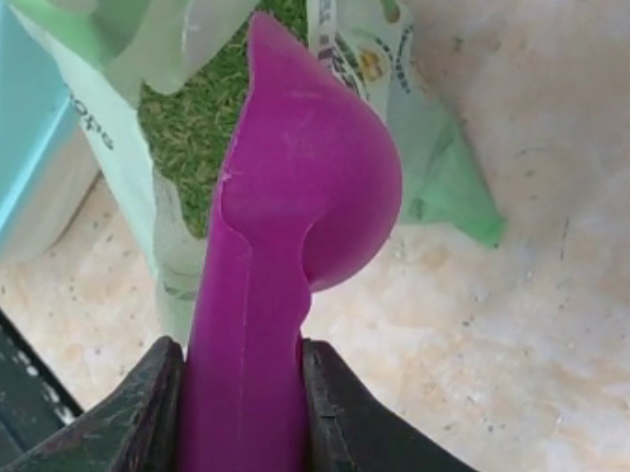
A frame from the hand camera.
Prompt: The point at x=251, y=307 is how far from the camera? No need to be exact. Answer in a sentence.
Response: The photo places the point at x=251, y=307 at a depth of 14 cm.

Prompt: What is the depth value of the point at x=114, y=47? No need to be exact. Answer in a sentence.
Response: From the viewpoint of this photo, the point at x=114, y=47 is 24 cm away.

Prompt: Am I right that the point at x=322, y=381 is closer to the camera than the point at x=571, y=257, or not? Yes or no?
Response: yes

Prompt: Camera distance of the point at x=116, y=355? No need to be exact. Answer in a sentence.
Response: In this image, the depth of the point at x=116, y=355 is roughly 58 cm.

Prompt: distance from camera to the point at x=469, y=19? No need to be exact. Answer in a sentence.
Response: The distance from the camera to the point at x=469, y=19 comes out to 47 cm.

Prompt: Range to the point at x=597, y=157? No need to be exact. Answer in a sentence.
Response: The estimated depth of the point at x=597, y=157 from the camera is 42 cm.

